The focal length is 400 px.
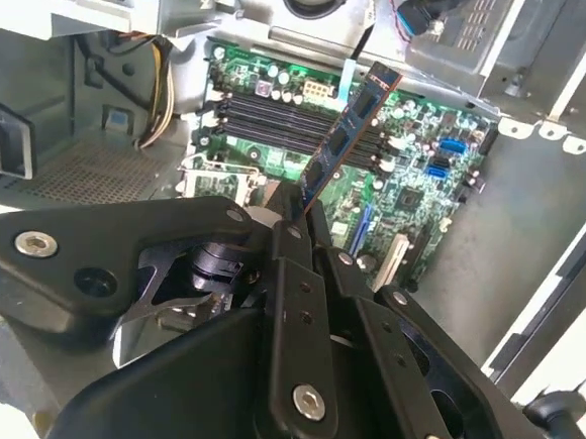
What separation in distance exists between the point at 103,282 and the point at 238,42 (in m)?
0.282

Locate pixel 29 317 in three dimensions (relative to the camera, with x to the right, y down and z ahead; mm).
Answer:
(-43, 16, 63)

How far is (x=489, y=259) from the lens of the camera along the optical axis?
1.045ft

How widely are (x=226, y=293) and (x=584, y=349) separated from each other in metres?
0.547

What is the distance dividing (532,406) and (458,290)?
0.303 m

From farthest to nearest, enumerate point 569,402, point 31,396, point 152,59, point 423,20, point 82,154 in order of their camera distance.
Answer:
point 569,402
point 152,59
point 82,154
point 423,20
point 31,396

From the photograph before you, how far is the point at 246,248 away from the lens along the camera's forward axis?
108 millimetres

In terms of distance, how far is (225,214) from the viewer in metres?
0.109

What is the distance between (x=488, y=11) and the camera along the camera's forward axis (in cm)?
20.1

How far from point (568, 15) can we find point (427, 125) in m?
0.121

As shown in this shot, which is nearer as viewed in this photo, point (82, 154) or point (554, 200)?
point (554, 200)

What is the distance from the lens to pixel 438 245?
39.5 centimetres

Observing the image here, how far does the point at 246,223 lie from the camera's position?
0.111 m

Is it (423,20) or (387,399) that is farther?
(423,20)

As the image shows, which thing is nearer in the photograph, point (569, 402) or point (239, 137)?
point (239, 137)

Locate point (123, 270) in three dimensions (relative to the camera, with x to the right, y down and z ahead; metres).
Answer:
(-0.031, 0.010, 0.073)

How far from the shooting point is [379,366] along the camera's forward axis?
0.078m

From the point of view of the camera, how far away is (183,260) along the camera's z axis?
0.104m

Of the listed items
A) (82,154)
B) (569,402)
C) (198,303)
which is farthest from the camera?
(569,402)

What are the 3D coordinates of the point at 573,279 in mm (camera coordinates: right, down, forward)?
(153, 33, 220)

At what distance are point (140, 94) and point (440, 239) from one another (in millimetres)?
301

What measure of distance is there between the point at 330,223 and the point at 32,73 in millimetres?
260

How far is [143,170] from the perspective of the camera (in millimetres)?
292
